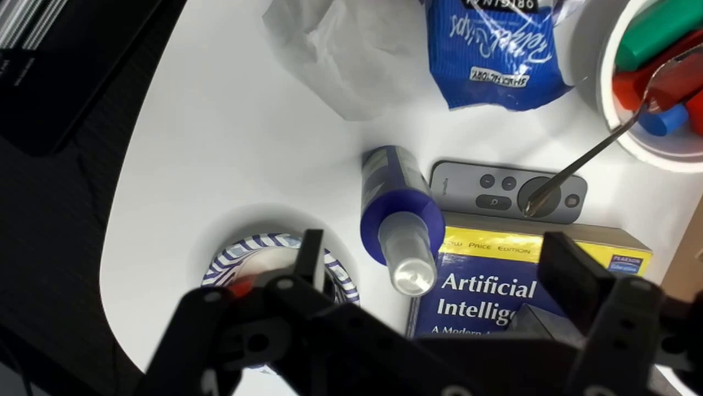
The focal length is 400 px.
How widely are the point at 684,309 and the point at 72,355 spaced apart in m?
1.795

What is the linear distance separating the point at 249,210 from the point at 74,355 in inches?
58.42

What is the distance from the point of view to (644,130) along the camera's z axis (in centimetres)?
32.7

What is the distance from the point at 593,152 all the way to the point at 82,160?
133.2cm

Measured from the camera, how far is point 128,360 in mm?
1439

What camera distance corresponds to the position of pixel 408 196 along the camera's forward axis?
0.225m

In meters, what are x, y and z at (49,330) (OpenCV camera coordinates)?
(-1.058, 0.456, 1.404)

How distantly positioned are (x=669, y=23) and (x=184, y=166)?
0.404 m

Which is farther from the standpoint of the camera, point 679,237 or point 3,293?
point 3,293

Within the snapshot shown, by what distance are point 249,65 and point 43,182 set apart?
4.013 ft

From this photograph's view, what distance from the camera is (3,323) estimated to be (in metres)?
1.400

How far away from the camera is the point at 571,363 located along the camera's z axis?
86mm

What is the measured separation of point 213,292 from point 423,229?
0.422ft

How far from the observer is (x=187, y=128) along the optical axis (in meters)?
0.361

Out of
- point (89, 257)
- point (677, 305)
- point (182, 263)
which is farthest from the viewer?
point (89, 257)

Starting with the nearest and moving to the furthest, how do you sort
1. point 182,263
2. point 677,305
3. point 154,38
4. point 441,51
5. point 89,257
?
1. point 677,305
2. point 441,51
3. point 154,38
4. point 182,263
5. point 89,257

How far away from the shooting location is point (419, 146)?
35.8cm

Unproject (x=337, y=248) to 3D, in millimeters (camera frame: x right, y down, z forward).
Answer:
(-16, 48, 395)

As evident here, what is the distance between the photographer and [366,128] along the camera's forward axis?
356mm

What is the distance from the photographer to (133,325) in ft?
1.419

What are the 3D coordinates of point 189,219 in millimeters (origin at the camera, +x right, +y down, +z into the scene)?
(-159, 19, 390)

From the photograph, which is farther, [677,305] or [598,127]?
[598,127]

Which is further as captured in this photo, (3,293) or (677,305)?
(3,293)
